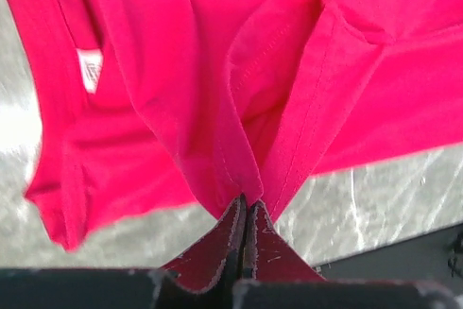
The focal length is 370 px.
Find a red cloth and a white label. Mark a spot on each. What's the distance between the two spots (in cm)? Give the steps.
Red cloth: at (271, 60), depth ≈ 26.6 cm
White label: at (91, 59), depth ≈ 23.4 cm
Gap in the image plane ≈ 11.6 cm
Depth gap = 26.6 − 23.4 = 3.2 cm
Distance = √(gap in the image plane² + depth gap²) = √(11.6² + 3.2²) = 12.0 cm
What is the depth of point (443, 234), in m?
0.45
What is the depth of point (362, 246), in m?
0.41
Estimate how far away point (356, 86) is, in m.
0.28
